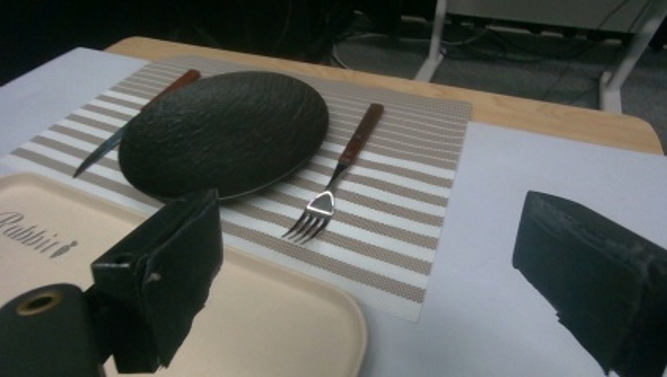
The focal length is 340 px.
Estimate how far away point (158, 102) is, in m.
0.384
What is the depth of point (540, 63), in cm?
164.5
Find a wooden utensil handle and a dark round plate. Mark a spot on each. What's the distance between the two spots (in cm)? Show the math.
Wooden utensil handle: pixel (376, 109), depth: about 37.5 cm
Dark round plate: pixel (230, 131), depth: about 36.3 cm
Gap in the image plane: about 15.9 cm
Depth gap = 37.5 - 36.3 = 1.2 cm
Straight-line distance = sqrt(gap in the image plane^2 + depth gap^2) = sqrt(15.9^2 + 1.2^2) = 15.9 cm
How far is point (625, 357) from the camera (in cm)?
6.3
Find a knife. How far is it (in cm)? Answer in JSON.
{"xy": [191, 76], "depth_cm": 44.8}
